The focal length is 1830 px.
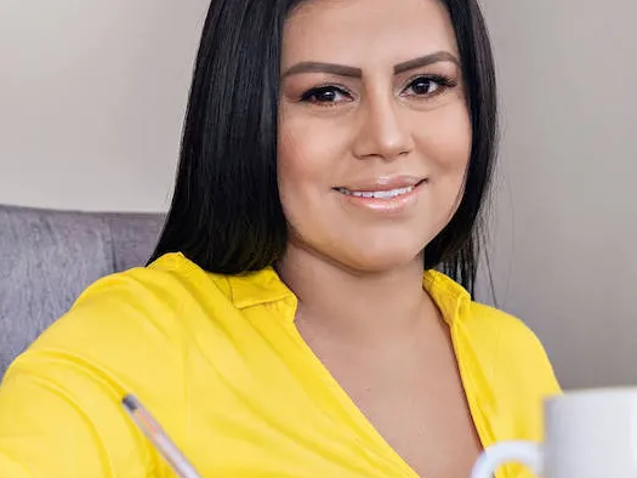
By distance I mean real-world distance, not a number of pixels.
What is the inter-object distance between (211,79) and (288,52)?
0.22 ft

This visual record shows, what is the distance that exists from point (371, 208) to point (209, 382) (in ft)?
0.64

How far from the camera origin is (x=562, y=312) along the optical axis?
9.19ft

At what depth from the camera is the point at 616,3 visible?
2682 mm

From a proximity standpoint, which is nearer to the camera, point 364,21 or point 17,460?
point 17,460

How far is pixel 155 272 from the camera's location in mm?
1538

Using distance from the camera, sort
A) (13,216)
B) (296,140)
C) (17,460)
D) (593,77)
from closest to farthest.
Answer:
1. (17,460)
2. (296,140)
3. (13,216)
4. (593,77)

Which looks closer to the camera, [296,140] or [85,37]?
[296,140]

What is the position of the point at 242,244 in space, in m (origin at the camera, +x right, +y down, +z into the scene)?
(-0.06, 0.00, 1.53)

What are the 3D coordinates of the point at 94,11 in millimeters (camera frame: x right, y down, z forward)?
(-419, -426, 3409)

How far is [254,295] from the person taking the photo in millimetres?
1518

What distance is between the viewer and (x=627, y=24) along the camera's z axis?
2649mm

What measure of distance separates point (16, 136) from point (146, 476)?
2.01 meters

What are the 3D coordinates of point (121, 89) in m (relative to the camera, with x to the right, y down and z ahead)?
(-0.37, -0.28, 3.41)

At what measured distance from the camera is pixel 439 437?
59.0 inches

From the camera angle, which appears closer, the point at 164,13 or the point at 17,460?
the point at 17,460

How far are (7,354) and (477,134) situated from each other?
47cm

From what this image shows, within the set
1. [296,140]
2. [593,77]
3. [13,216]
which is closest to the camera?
[296,140]

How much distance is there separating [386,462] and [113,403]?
219 mm

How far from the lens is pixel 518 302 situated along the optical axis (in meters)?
2.94

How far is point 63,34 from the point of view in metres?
3.38

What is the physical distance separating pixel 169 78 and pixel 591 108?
990 millimetres

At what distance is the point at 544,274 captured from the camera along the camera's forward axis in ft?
9.41
